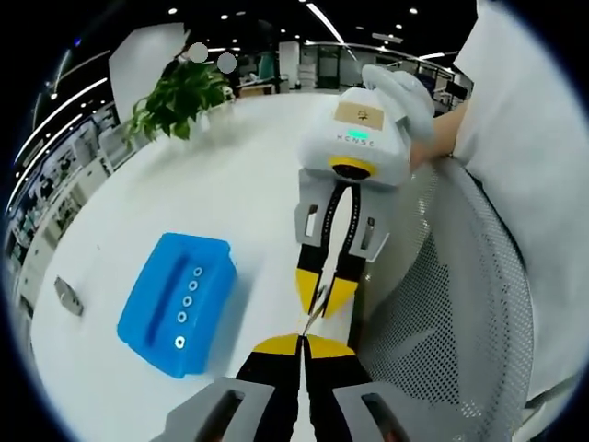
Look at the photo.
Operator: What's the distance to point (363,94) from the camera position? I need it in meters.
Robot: 0.081 meters
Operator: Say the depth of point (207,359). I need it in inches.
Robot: 6.9 inches
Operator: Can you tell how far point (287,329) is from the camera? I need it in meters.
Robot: 0.204 meters
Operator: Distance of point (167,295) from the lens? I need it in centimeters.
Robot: 21.9 centimeters
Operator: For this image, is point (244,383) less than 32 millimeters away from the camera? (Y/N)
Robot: N
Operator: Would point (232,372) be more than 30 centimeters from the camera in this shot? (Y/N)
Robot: N
